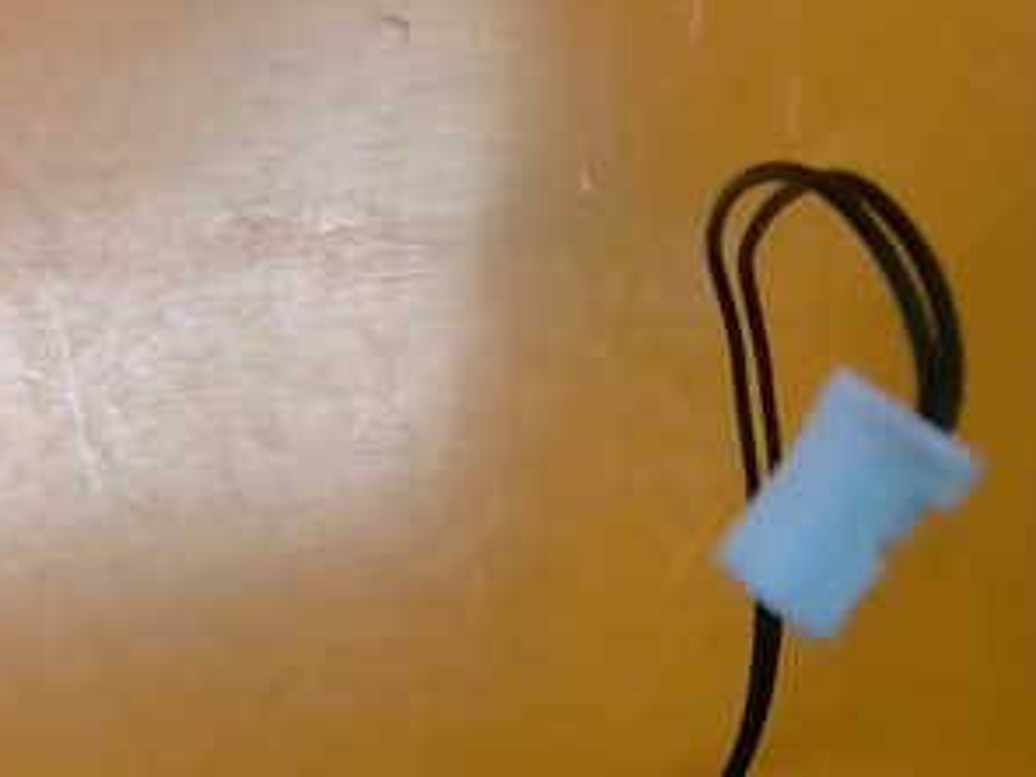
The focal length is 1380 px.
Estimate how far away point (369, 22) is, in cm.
10.0
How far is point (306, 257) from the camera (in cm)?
10.2
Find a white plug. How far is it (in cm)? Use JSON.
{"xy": [862, 474], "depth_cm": 10.2}
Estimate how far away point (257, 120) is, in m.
0.102
